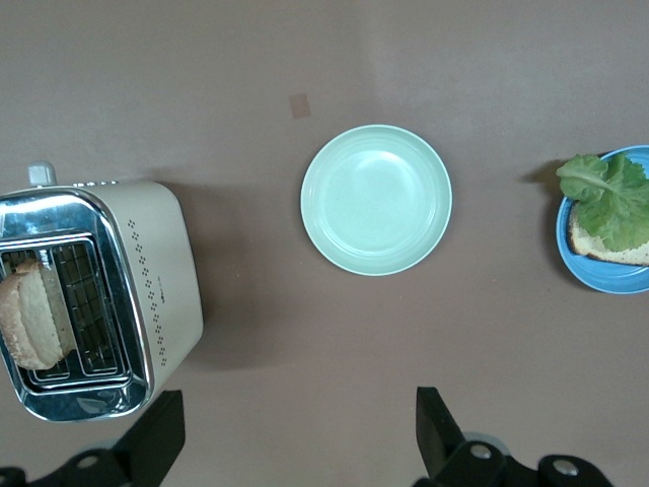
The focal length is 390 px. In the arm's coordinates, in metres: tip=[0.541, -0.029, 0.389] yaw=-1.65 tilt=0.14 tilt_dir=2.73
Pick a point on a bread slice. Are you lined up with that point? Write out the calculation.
Bread slice: at (29, 315)
Spot straight below the gripper: (332, 232)
Offset right in the image ≈ -0.274 m
Offset up in the image ≈ -0.036 m
Image right, in the arm's axes = (cos(yaw), sin(yaw)) = (cos(-1.65), sin(-1.65)) = (-0.079, -0.997)
Image up, in the arm's axes = (-sin(yaw), cos(yaw)) = (0.997, -0.079)
Move = offset right · image right + offset up · image up = -0.274 · (-0.079, -0.997) + (-0.036) · (0.997, -0.079) = (-0.014, 0.276) m
Goal = tip + move = (0.541, -0.029) + (-0.014, 0.276) = (0.527, 0.247) m
Distance to move = √((-0.014)² + 0.276²) = 0.276 m
Lined up (within 0.02 m)? 0.276 ≥ 0.02, so no
